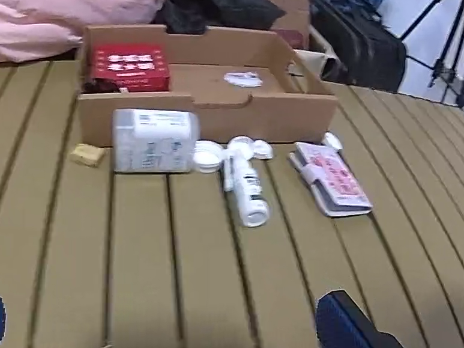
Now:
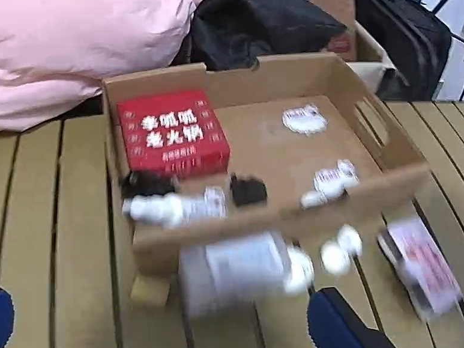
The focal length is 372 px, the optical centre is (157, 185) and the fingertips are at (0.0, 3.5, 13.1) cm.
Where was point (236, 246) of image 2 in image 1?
[157, 111]
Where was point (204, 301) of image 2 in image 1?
[126, 146]
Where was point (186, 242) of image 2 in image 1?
[119, 106]
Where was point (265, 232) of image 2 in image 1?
[183, 111]
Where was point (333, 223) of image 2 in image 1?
[247, 131]
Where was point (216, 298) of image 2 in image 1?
[135, 142]
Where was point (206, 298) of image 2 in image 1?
[127, 143]
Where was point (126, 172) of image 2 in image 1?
[90, 84]
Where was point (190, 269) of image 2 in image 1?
[117, 117]
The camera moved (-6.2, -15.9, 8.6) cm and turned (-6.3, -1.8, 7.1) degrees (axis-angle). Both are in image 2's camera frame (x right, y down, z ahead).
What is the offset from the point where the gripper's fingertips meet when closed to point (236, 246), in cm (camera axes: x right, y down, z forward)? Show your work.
In image 1: (157, 111)
Lens distortion: small
Corrected for the turn = (157, 111) rotated by (6.3, 1.8, -7.1) degrees = (157, 67)
Disparity in y = 67 - 246 = -179 px
Pixels from centre = 67 - 185 = -118 px
Depth = (focal length · move down - pixels from centre · move ahead) / disparity = (372 · (-15.9) - (-118) · 8.6) / (-179) = (-5914.8 - (-1014.8)) / (-179) = -4900 / (-179) = 27.4 cm
Right of the camera = (x - centre x) · depth / focal length = (236 - 157) · 27.4 / 372 = 5.8 cm
Down from the camera = (y - centre y) · depth / focal length = (246 - 185) · 27.4 / 372 = 4.5 cm
From the fingertips = (right, down, depth) - fingertips = (5.8, 4.5, 27.4) - (0.0, 3.5, 13.1) = (5.8, 1.0, 14.3) cm
Between the fingers? no
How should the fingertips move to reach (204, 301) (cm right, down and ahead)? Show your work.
In image 1: (126, 146)
Lens distortion: small
Corrected for the turn = (126, 146) rotated by (6.3, 1.8, -7.1) degrees = (130, 108)
Disparity in y = 108 - 301 = -193 px
Pixels from centre = 108 - 185 = -77 px
Depth = (focal length · move down - pixels from centre · move ahead) / disparity = (372 · (-15.9) - (-77) · 8.6) / (-193) = (-5914.8 - (-662.2)) / (-193) = -5252.6 / (-193) = 27.2 cm
Right of the camera ≈ 3.6 cm
Down from the camera ≈ 8.8 cm
From the fingertips = (right, down, depth) - fingertips = (3.6, 8.8, 27.2) - (0.0, 3.5, 13.1) = (3.6, 5.3, 14.1) cm
Between the fingers? no
